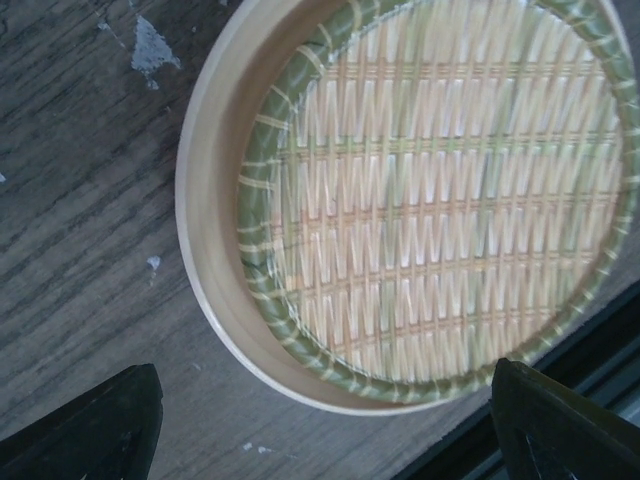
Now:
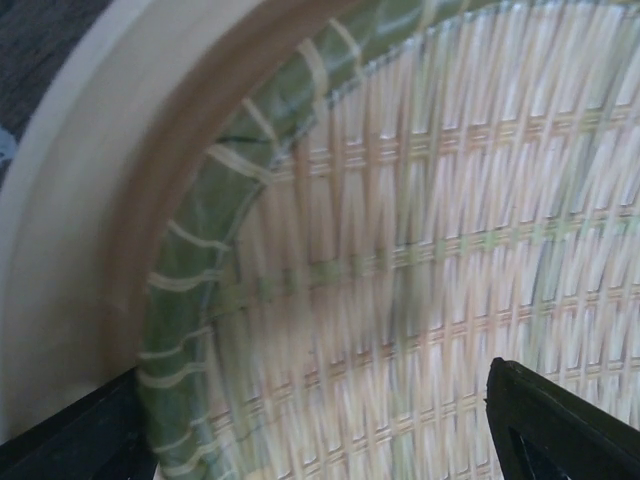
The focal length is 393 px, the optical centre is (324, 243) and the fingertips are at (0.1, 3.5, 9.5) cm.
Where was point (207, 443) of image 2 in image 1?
[268, 242]
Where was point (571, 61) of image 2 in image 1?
[499, 30]
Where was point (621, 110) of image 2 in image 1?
[532, 66]
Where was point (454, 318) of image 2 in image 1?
[426, 199]
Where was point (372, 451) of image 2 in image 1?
[367, 288]
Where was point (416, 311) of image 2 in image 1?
[401, 188]
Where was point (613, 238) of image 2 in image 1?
[533, 157]
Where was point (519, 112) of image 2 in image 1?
[468, 58]
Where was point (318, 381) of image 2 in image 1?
[336, 223]
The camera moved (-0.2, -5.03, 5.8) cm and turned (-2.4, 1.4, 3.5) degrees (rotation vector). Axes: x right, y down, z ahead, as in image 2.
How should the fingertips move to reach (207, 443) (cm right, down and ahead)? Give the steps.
Match in image 1: (268, 242)
Lens distortion: small
Without the rotation = (268, 242) rotated by (2.4, -1.4, -3.5) degrees = (258, 229)
Parallax in y = 229 - 443 = -214 px
Pixels from centre = 229 - 243 = -14 px
Depth = (focal length * move down - pixels from centre * move ahead) / parallax = (393 * (-5.03) - (-14) * 5.8) / (-214) = (-1976.79 - (-81.2)) / (-214) = -1895.59 / (-214) = 8.9 cm
Right of the camera = (x - centre x) * depth / focal length = (207 - 324) * 8.9 / 393 = -2.6 cm
Down from the camera = (y - centre y) * depth / focal length = (443 - 243) * 8.9 / 393 = 4.5 cm
From the fingertips = (right, down, depth) - fingertips = (-2.6, 4.5, 8.9) - (0.1, 3.5, 9.5) = (-2.7, 1.0, -0.6) cm
Is that point where the fingertips would close? maybe
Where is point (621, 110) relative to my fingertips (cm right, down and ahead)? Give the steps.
Match in image 1: (532, 66)
Lens distortion: small
Without the rotation = (532, 66) rotated by (2.4, -1.4, -3.5) degrees = (512, 36)
Parallax in x = 512 - 621 = -109 px
Pixels from centre = 512 - 324 = 188 px
Depth = (focal length * move right - pixels from centre * move ahead) / parallax = (393 * (-0.2) - 188 * 5.8) / (-109) = (-78.6 - 1090.4) / (-109) = -1169 / (-109) = 10.7 cm
Right of the camera = (x - centre x) * depth / focal length = (621 - 324) * 10.7 / 393 = 8.1 cm
Down from the camera = (y - centre y) * depth / focal length = (110 - 243) * 10.7 / 393 = -3.6 cm
From the fingertips = (right, down, depth) - fingertips = (8.1, -3.6, 10.7) - (0.1, 3.5, 9.5) = (8.0, -7.1, 1.2) cm
Is that point where the fingertips would close? no
